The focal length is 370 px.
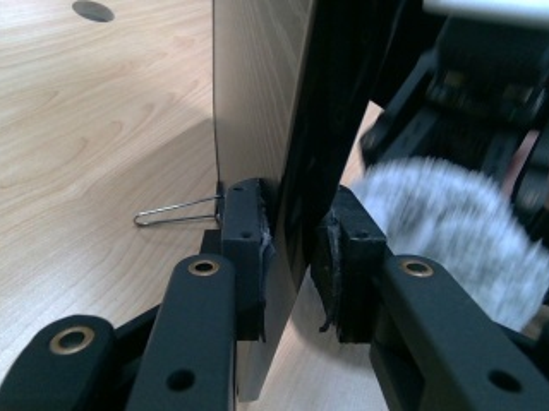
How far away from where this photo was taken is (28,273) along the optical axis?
0.755 ft

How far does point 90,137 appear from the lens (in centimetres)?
32.3

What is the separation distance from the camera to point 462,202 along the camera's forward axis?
13.6 centimetres

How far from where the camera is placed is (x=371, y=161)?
19.2 cm

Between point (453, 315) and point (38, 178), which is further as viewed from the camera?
point (38, 178)

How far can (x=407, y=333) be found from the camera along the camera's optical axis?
64 mm

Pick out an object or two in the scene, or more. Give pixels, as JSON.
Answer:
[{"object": "board", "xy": [254, 103]}]

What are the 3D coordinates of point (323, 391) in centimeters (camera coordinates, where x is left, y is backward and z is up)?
(-3.5, -27.0, -13.4)

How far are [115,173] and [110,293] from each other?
4.38 inches

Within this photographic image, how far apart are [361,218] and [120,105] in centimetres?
34.3

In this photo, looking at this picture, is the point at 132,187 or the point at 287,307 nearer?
the point at 287,307

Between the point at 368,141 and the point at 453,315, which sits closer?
the point at 453,315

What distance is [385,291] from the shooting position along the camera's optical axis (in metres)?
0.075

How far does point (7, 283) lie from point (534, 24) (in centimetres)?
30.0

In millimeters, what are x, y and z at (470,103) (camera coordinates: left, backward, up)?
(-92, -181, 48)

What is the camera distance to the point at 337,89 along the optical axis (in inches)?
2.80

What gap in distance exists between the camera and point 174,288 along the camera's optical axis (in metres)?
0.067

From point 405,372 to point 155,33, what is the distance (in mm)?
514
